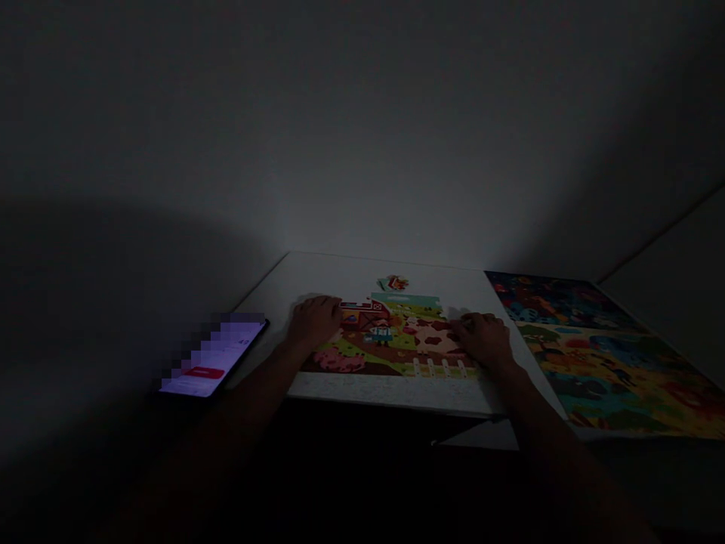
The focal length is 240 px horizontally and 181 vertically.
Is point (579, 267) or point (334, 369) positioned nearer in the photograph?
point (334, 369)

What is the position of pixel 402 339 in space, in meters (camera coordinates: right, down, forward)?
(0.074, 0.164, 0.424)

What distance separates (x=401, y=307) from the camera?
50.3 centimetres

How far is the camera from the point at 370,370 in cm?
37.0

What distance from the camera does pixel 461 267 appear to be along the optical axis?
0.677m

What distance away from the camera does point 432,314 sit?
48.6 centimetres

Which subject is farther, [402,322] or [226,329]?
[402,322]

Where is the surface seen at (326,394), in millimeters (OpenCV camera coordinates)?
(-50, 229, 335)

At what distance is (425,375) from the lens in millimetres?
363

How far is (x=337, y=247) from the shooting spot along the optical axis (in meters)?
0.703

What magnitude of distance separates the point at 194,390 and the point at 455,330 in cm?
42.6

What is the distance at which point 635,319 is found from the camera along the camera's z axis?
512 mm

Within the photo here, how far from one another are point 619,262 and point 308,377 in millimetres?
836

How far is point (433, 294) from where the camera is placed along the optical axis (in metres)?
0.550

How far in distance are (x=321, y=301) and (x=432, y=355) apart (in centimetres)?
23.5

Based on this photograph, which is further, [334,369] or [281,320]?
[281,320]

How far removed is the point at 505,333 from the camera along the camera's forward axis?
42.2 centimetres

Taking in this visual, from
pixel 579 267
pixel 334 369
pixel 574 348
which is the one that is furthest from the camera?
pixel 579 267

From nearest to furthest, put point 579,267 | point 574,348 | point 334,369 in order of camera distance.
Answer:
point 334,369, point 574,348, point 579,267

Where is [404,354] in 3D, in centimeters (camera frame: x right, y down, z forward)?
(7.3, 18.9, 39.7)

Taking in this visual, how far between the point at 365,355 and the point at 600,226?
0.725m

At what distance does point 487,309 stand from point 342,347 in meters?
0.342

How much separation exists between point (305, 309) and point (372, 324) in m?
0.131
